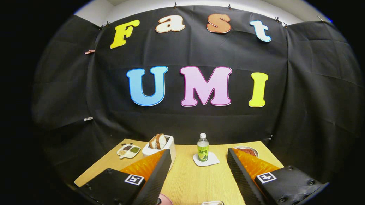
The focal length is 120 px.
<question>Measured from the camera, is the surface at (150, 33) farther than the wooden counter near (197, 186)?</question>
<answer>yes</answer>
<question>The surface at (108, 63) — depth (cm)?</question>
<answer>83.2 centimeters</answer>
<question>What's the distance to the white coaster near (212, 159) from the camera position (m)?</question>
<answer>0.576 meters</answer>
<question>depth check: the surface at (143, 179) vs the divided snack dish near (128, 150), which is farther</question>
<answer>the divided snack dish near (128, 150)</answer>
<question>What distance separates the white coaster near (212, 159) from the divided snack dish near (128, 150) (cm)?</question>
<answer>58.8 centimeters</answer>
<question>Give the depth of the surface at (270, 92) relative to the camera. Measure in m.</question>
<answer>0.712 meters</answer>
